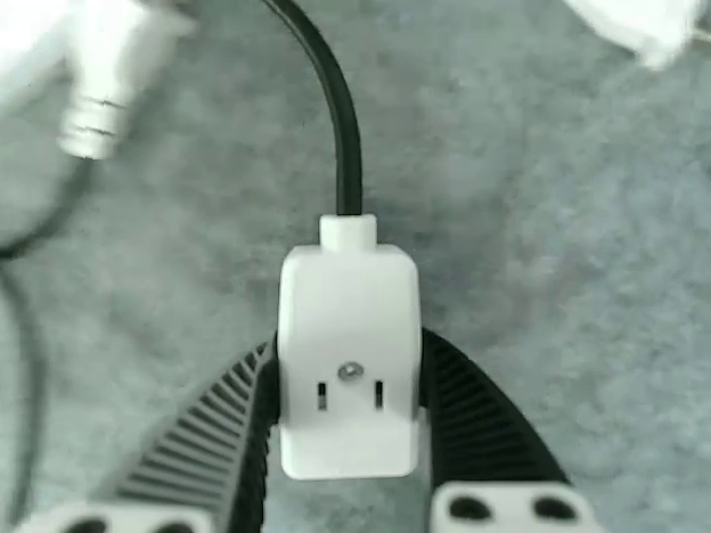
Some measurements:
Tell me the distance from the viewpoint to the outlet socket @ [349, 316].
about 10.9 cm
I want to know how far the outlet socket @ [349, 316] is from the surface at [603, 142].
about 6.9 cm
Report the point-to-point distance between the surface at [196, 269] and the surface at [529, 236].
about 8.2 cm
